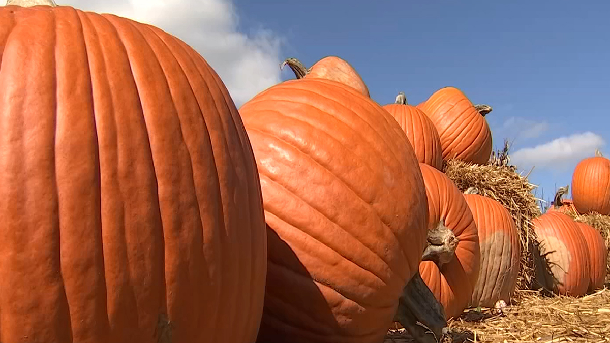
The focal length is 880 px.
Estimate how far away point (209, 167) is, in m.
1.420
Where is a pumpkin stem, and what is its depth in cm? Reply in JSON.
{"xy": [440, 245], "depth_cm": 210.7}
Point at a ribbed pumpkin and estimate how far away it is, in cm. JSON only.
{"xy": [463, 253], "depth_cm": 227.6}
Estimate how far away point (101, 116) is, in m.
1.353
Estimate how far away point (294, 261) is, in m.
1.689
